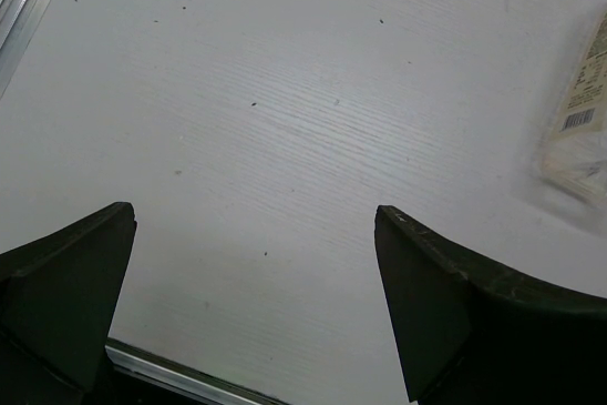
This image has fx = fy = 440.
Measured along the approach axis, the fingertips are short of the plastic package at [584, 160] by 13.1 centimetres.
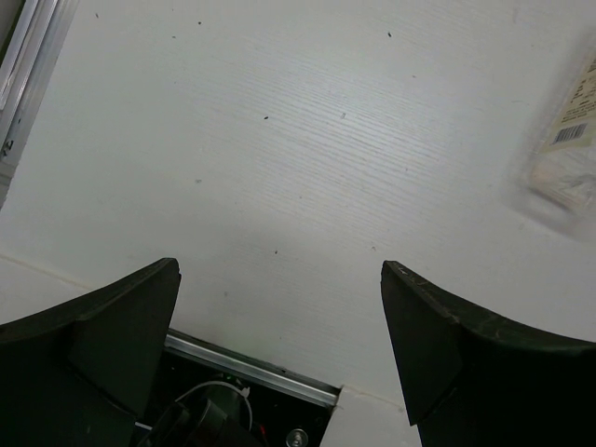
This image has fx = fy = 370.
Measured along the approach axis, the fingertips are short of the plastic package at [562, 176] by 14.7 centimetres.
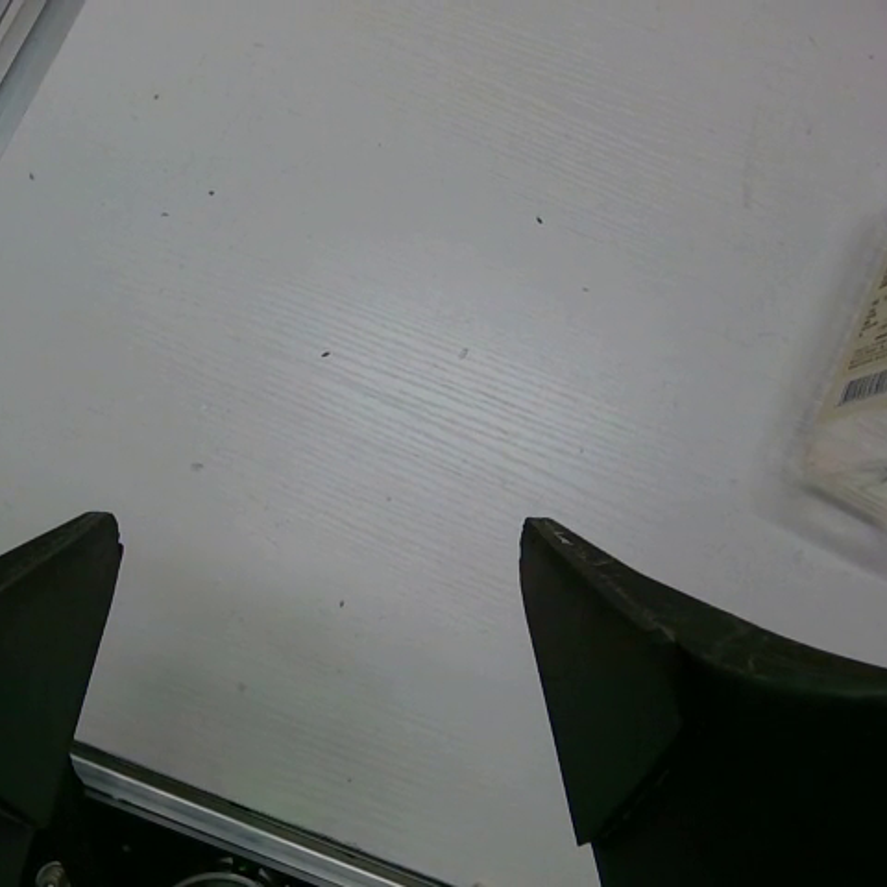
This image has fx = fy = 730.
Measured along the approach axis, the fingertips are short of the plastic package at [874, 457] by 12.6 centimetres.
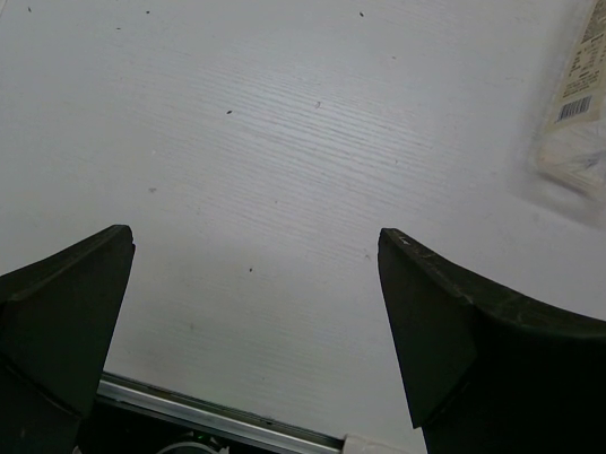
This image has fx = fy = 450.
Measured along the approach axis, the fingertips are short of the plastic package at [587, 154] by 13.6 centimetres.
